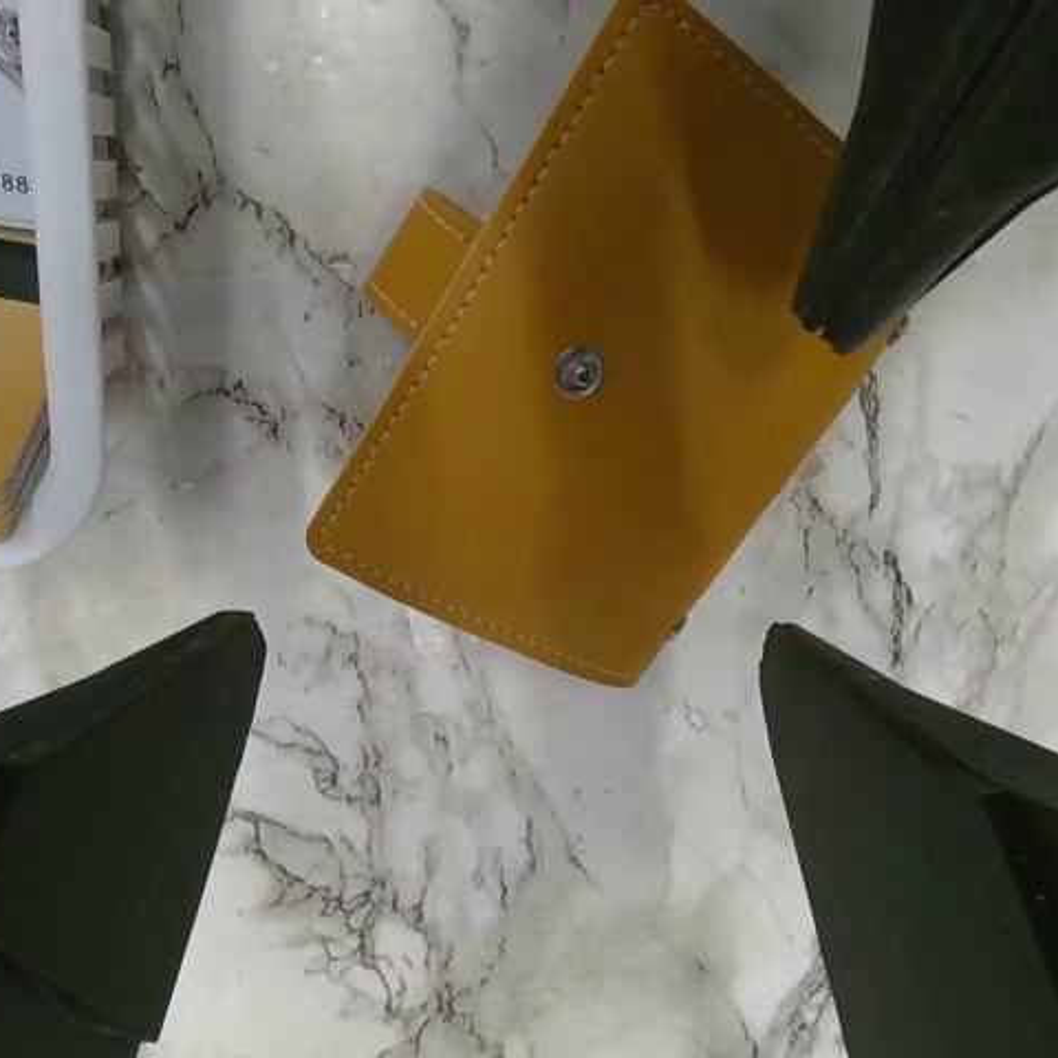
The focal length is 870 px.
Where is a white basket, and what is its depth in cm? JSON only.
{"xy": [65, 42], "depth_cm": 10.8}
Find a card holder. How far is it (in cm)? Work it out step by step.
Position in the image: (613, 391)
Edge pixels: (407, 602), (787, 96)
Apparent size = sqrt((787 - 407)**2 + (602 - 96)**2) = 633 px
Real size ~ 10.4 cm
Depth = focal length * real size / apparent size = 870 * 10.4 / 633 = 14.3 cm
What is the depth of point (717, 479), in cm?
15.9
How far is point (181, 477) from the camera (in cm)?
17.3
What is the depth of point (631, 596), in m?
0.167
